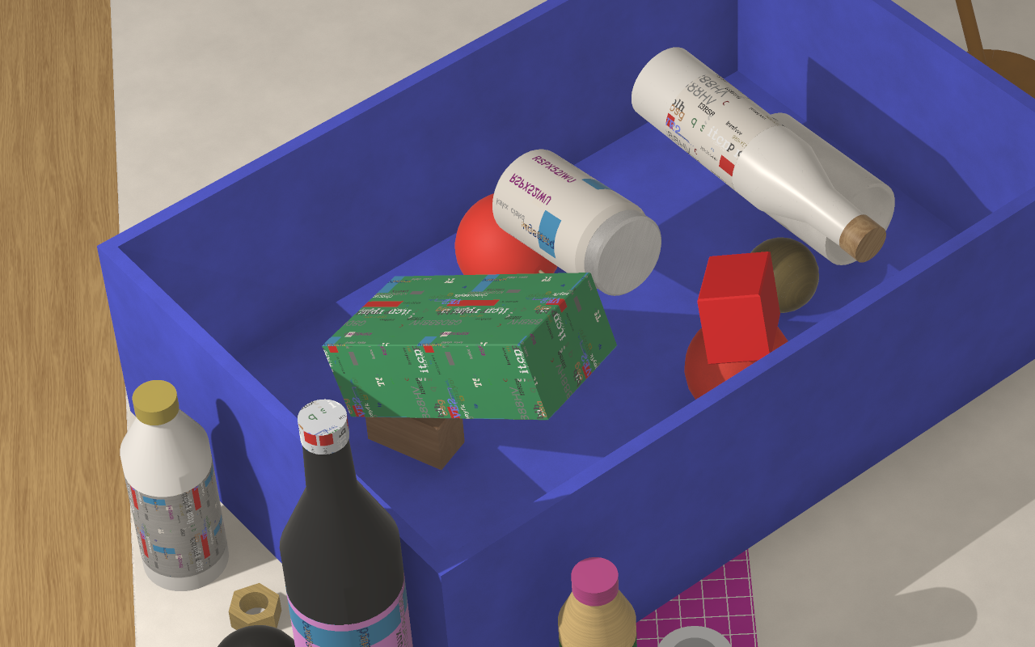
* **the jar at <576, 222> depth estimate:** 2.19 m
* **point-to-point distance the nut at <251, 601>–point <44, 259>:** 1.44 m
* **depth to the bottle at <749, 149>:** 2.24 m
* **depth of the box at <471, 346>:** 2.09 m
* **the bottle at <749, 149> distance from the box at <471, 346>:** 0.28 m
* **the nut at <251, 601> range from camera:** 2.14 m
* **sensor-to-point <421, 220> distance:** 2.36 m
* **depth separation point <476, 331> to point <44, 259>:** 1.40 m
